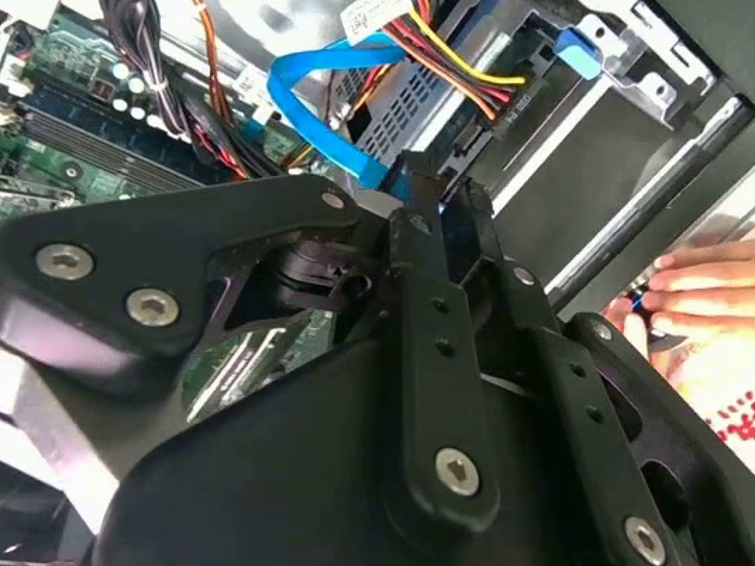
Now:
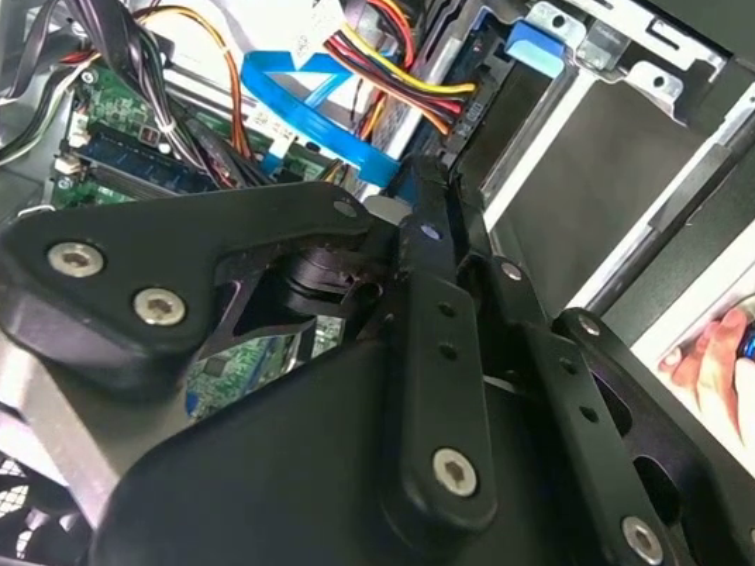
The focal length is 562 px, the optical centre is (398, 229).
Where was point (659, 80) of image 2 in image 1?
[660, 89]
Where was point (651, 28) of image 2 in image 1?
[674, 48]
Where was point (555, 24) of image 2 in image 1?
[597, 35]
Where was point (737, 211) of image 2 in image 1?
[703, 199]
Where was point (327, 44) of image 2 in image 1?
[389, 25]
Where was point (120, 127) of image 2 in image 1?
[65, 77]
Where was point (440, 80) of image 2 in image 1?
[485, 69]
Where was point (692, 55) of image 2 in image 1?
[696, 73]
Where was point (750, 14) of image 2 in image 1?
[744, 47]
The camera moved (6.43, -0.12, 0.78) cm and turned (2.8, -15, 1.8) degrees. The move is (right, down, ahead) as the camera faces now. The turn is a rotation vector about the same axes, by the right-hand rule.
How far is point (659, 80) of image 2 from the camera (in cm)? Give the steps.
Same point in image 1: (660, 89)
Lens distortion: small
Corrected for the turn = (660, 89) rotated by (-2.8, 15, -1.8) degrees = (859, 84)
Shift in x = 859 - 659 = 200 px
Pixels from centre = 859 - 398 = 461 px
Depth = (focal length * move right - pixels from centre * move ahead) / shift = (562 * 6.43 - 461 * 0.78) / 200 = (3613.66 - 359.58) / 200 = 3254.08 / 200 = 16.3 cm
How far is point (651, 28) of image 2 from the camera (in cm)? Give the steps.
Same point in image 1: (674, 48)
Lens distortion: small
Corrected for the turn = (674, 48) rotated by (-2.8, 15, -1.8) degrees = (875, 35)
Shift in x = 875 - 651 = 224 px
Pixels from centre = 875 - 398 = 477 px
Depth = (focal length * move right - pixels from centre * move ahead) / shift = (562 * 6.43 - 477 * 0.78) / 224 = (3613.66 - 372.06) / 224 = 3241.6 / 224 = 14.5 cm
